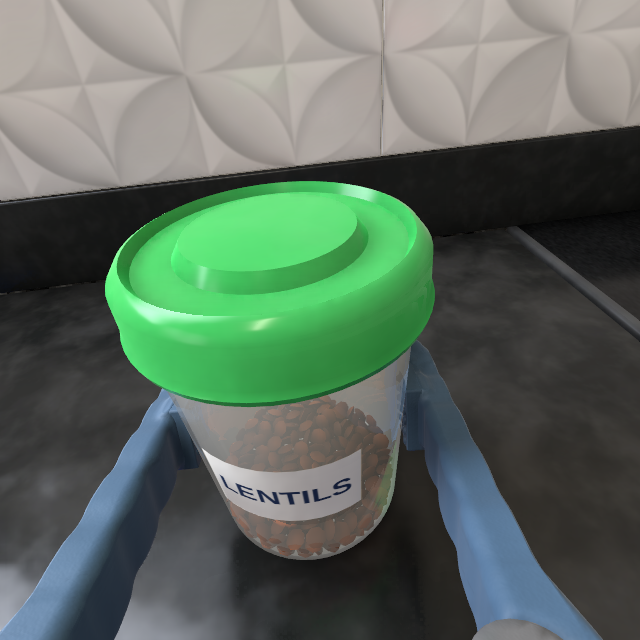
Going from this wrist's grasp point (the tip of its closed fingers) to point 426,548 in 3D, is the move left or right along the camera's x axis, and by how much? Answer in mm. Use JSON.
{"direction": "right", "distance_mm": 54}

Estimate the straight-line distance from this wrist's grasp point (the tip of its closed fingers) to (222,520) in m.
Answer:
0.079

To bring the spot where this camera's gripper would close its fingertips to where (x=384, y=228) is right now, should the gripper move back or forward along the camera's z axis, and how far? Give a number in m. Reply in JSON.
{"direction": "back", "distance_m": 0.064}

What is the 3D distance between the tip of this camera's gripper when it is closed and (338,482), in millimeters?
62

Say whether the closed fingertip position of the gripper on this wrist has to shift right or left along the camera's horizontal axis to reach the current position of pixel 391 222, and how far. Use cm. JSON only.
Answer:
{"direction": "right", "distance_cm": 2.8}

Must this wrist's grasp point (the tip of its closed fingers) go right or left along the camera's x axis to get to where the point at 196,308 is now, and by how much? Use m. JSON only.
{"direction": "left", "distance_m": 0.019}

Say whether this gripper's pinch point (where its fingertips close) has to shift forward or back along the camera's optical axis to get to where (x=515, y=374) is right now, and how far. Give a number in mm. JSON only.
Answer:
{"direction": "forward", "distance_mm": 71}

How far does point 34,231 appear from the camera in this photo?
13.65 inches

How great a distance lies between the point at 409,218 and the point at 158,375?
0.076 meters

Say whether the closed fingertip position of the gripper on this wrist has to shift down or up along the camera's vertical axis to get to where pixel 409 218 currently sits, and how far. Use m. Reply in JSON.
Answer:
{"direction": "up", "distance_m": 0.056}

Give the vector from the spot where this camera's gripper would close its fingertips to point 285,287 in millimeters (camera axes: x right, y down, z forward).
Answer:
(0, -35, -85)

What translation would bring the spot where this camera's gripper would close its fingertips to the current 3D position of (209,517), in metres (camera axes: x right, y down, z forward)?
(-0.045, 0.067, 0.014)

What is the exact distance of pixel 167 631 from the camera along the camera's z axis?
6.06 inches

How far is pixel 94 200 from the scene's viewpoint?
1.108 feet

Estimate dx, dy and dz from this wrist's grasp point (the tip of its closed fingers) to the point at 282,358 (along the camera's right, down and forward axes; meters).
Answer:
(0.001, -0.020, -0.096)

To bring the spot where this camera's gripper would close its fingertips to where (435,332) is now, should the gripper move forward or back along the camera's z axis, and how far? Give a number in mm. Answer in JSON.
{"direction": "forward", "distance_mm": 109}

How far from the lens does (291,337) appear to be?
76 millimetres

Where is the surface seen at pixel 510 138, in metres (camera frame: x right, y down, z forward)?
(0.171, -0.163, 0.353)

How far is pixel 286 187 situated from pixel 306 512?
0.109 metres

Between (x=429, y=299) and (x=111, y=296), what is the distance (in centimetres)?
7.8
